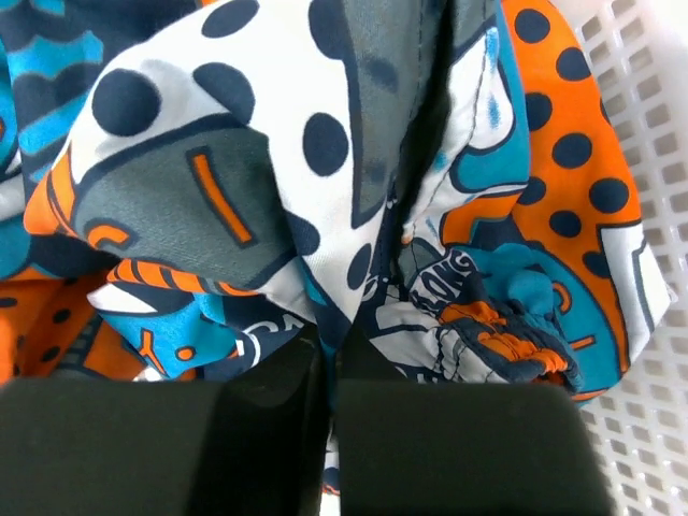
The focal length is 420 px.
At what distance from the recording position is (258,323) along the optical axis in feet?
0.438

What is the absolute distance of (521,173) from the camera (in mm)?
134

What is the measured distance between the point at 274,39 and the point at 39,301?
11.8 cm

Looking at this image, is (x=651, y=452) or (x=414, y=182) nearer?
(x=414, y=182)

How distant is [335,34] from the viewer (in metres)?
0.080

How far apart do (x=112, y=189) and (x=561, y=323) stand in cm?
14.4

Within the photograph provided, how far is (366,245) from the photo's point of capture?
10.4cm

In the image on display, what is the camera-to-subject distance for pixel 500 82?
0.116 meters

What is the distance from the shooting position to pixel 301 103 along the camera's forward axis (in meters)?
0.083

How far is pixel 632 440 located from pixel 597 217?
4.17 inches

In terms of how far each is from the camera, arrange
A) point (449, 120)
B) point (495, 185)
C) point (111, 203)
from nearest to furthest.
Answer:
1. point (111, 203)
2. point (449, 120)
3. point (495, 185)

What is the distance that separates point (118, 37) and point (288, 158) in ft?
0.291

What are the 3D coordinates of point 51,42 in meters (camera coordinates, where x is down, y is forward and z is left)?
(-0.066, 0.127, 0.091)

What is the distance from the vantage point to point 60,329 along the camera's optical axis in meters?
0.139

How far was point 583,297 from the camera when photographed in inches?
5.81

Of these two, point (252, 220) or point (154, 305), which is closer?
point (252, 220)

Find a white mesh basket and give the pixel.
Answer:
(646, 140)

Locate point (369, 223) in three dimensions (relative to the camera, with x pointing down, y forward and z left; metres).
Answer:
(-0.009, 0.101, -0.004)
